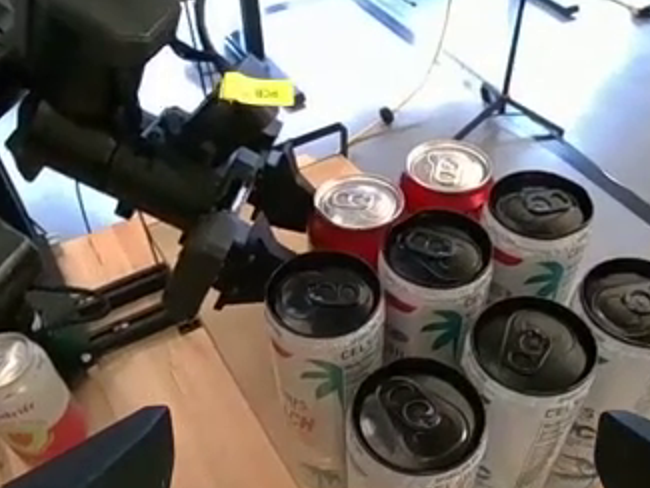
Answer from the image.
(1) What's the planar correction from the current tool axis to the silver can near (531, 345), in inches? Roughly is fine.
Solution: Right 3 in, down 2 in.
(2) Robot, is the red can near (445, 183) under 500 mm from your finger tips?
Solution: yes
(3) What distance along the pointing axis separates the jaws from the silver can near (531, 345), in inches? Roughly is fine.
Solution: Roughly 6 in.
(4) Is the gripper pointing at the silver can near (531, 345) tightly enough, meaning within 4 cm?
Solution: no
